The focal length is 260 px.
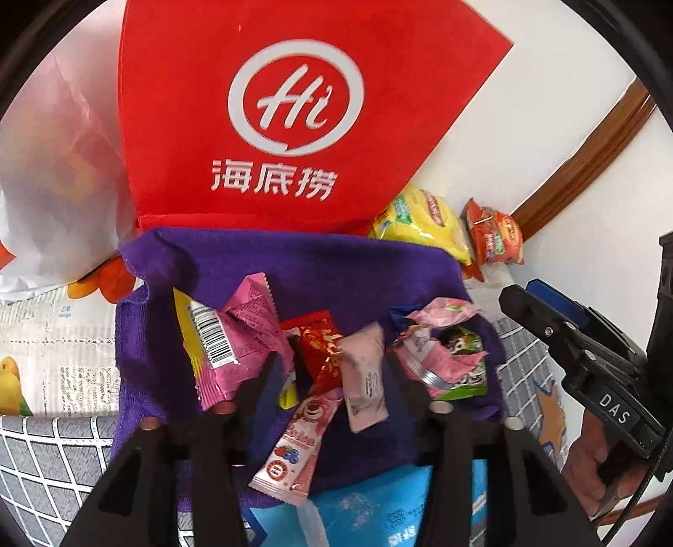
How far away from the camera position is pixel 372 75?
4.55 inches

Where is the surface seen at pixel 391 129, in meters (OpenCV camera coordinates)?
(0.043, -0.116, 0.155)

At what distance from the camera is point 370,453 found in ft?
0.563

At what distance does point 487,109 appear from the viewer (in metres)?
0.237

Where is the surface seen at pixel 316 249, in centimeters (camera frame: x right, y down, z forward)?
(-1.5, -4.0, 24.4)

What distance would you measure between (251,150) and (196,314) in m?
0.111

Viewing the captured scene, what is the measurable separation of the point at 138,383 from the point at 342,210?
0.206 m

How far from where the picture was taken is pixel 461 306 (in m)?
0.216

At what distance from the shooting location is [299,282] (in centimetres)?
23.9

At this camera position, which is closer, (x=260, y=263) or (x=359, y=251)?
(x=260, y=263)

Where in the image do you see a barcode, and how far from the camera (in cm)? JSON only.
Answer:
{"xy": [213, 336], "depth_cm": 12.7}

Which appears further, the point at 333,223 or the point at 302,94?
the point at 333,223

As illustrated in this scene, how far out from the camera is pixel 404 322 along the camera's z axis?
24.7 cm

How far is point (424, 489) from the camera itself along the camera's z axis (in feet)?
0.424

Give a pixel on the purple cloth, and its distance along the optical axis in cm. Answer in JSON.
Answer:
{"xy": [316, 269], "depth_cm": 25.0}

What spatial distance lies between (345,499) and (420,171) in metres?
0.394

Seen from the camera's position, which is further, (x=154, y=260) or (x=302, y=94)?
(x=154, y=260)

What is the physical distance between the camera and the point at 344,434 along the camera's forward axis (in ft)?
0.599

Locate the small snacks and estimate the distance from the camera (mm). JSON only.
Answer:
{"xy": [328, 358], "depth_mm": 183}

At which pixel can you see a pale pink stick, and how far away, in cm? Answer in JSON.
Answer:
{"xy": [295, 446], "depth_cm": 14.5}

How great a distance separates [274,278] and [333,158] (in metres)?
0.116
